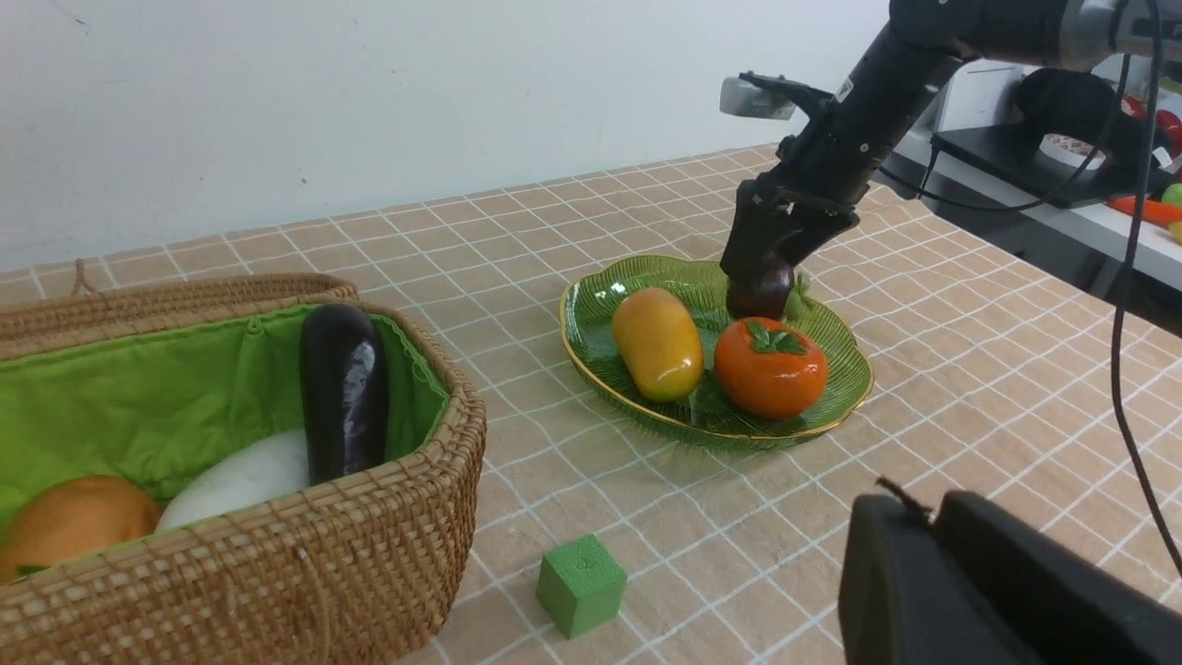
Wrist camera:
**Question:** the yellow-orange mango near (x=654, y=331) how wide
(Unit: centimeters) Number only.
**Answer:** 5.9

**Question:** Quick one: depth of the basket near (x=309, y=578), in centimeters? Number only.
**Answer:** 34.9

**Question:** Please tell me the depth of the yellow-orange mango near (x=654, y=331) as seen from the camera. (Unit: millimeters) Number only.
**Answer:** 623

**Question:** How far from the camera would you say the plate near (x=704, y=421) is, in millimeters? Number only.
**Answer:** 612

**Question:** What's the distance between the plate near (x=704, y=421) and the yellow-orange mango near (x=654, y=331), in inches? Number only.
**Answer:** 3.0

